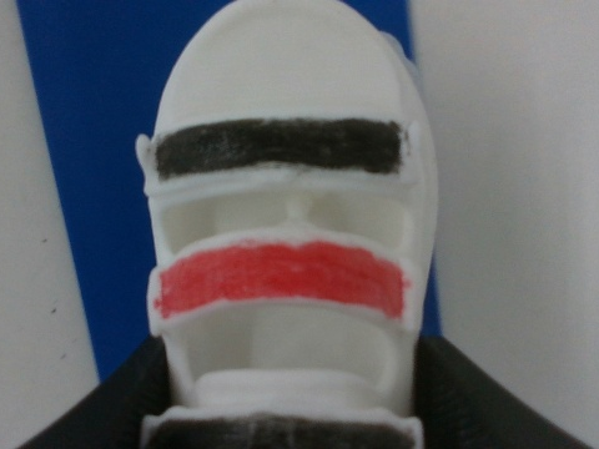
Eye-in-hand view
- the spot at pixel 569,301 camera range: 0.170m
- the spot at pixel 187,57 camera range: 0.121m
- the spot at pixel 506,369 camera range: 0.174m
- the spot at pixel 110,412 camera range: 0.082m
- the spot at pixel 345,359 camera range: 0.105m
- the spot at pixel 592,319 camera range: 0.172m
- the spot at pixel 194,394 z distance from camera: 0.104m
